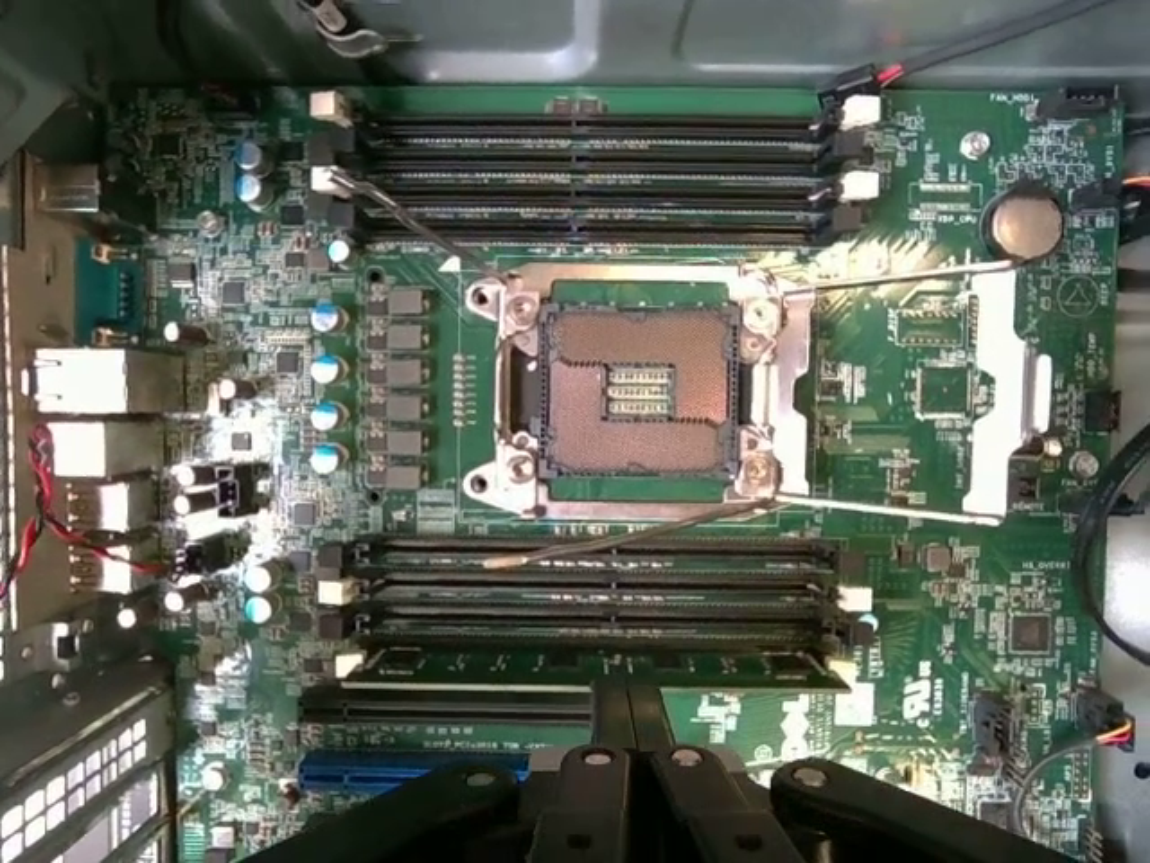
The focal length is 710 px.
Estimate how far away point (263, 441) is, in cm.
21.5
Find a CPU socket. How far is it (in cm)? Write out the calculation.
Position in the image: (644, 382)
Opposite edges: (495, 390), (794, 393)
Span in pixels = sqrt((794 - 495)^2 + (393 - 390)^2) = 299 px
True span: about 8.6 cm
Distance from the camera = focal length * true span / span in pixels = 710 * 8.6 / 299 = 20.4 cm
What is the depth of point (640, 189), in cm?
20.7
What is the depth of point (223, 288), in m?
0.213
